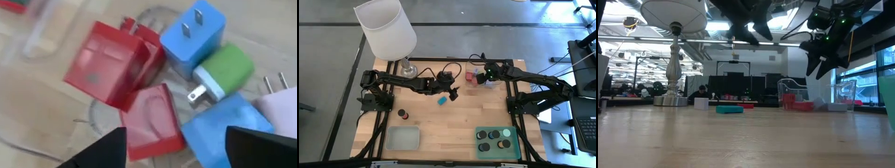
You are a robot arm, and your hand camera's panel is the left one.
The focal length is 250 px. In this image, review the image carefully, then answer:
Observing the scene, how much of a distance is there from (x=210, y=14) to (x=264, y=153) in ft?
0.43

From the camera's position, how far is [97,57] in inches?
7.65

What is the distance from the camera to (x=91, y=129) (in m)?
0.24

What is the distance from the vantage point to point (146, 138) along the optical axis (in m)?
0.19

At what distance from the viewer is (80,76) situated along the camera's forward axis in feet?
0.64

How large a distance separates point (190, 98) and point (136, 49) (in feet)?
0.19

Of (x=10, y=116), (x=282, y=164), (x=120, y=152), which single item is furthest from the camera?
(x=10, y=116)

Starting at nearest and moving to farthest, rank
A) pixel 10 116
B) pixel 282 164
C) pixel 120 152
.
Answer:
pixel 282 164 → pixel 120 152 → pixel 10 116

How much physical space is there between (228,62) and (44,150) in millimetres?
192

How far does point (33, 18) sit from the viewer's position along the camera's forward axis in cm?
28.6

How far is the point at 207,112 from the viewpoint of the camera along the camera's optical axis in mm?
193

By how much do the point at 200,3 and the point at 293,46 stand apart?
0.10 metres

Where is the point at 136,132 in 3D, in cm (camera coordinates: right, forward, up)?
(-1.0, 19.6, -3.9)

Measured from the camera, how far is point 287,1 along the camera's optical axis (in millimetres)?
231

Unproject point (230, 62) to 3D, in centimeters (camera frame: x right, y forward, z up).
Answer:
(6.4, 19.2, 1.6)

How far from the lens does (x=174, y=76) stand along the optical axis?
9.25 inches

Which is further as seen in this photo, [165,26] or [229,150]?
[165,26]

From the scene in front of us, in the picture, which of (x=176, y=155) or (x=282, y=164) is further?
(x=176, y=155)

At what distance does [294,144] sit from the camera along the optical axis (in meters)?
0.07

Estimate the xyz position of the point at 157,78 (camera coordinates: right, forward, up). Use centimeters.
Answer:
(0.8, 23.6, 0.4)

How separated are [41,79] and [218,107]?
185 mm

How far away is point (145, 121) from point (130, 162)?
54 millimetres

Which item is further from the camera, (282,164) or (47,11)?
(47,11)
